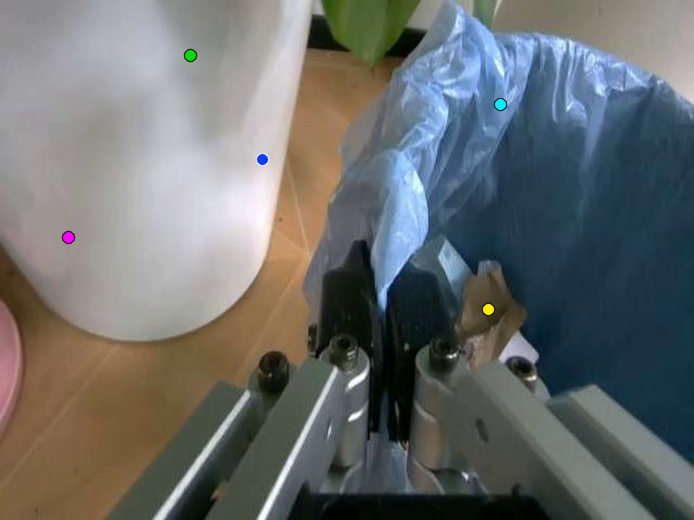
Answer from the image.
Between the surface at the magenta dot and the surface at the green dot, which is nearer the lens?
the surface at the green dot

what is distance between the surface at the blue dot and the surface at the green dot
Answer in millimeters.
139 mm

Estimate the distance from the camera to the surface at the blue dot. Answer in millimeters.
377 mm

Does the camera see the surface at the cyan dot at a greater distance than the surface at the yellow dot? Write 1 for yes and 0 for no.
0

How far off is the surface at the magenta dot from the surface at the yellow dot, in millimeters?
373 mm

